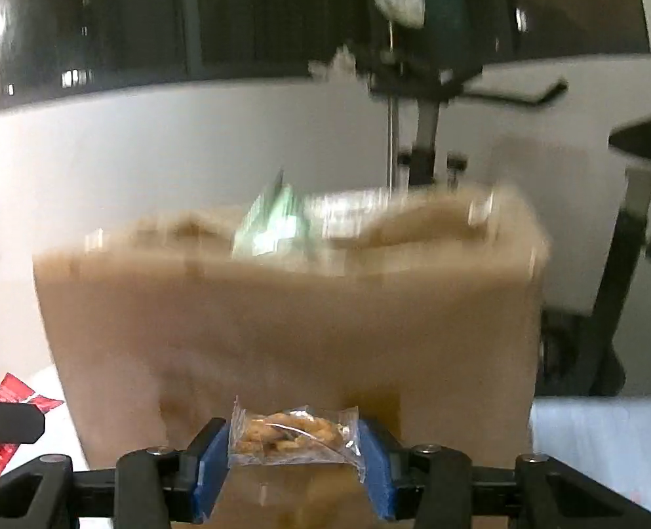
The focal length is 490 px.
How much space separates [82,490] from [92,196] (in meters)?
1.150

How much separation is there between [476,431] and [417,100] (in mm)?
858

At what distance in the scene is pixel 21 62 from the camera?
3.446 feet

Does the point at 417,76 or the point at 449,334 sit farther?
the point at 417,76

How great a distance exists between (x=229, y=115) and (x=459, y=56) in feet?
2.584

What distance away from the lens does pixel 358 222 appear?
0.383m

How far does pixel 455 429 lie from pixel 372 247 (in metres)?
0.202

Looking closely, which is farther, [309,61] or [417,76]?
[309,61]

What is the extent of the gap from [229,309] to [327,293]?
5.0cm

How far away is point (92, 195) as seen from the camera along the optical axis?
1083 mm

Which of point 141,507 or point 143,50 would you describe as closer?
point 141,507

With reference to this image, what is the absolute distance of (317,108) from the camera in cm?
143.7

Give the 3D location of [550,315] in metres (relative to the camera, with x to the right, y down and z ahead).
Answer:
(0.493, 0.102, 0.988)

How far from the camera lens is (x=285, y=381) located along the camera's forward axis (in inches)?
8.81

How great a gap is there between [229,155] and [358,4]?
0.827 m

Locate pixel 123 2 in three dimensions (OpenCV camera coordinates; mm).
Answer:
(-566, -775, 1191)

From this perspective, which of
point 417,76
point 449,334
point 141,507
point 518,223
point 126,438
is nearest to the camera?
point 141,507

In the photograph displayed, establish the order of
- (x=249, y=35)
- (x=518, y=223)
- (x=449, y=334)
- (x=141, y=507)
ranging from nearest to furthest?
(x=141, y=507) → (x=449, y=334) → (x=518, y=223) → (x=249, y=35)

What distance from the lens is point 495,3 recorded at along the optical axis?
1301mm

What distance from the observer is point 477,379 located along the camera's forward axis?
0.631ft

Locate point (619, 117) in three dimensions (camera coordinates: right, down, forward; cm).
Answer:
(69.7, -36.2, 97.3)

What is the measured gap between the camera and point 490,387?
7.54 inches

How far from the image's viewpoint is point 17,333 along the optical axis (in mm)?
994
